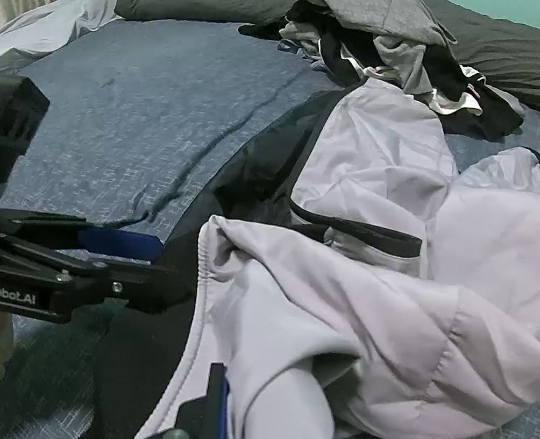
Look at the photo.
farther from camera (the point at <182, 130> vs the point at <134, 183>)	The point at <182, 130>
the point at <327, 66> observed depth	54.2 cm
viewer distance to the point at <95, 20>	101.3 cm
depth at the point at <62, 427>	16.0 cm
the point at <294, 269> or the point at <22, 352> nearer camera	The point at <294, 269>
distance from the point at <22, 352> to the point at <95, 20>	132.0 cm
